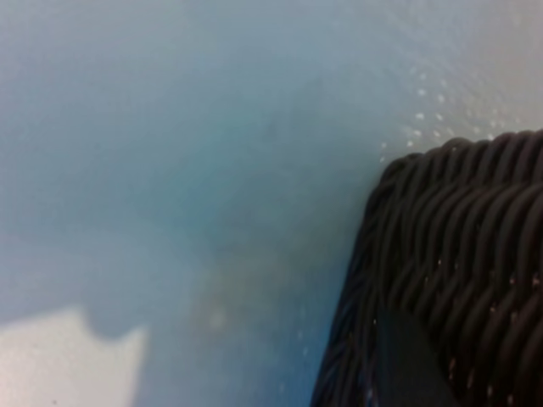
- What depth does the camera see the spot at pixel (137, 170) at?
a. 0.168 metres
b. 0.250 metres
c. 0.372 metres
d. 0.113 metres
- d
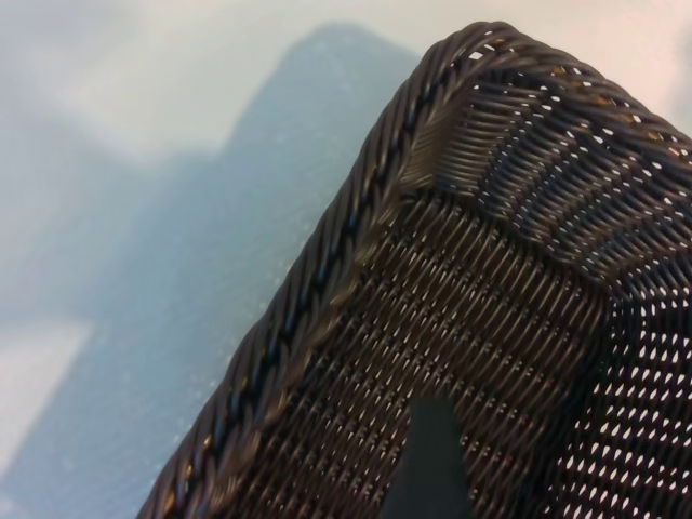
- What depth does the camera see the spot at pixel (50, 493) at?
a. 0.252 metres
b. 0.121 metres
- a
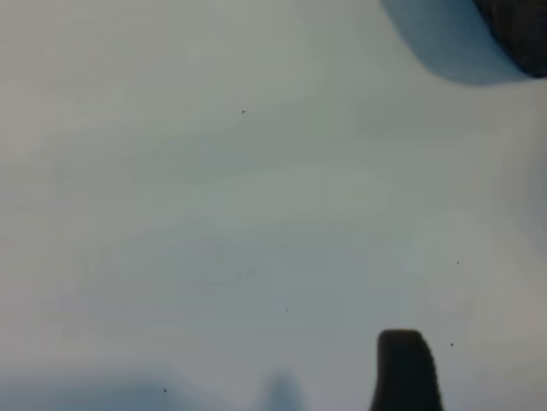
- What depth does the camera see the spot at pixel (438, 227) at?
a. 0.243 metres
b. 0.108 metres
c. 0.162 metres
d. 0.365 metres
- d
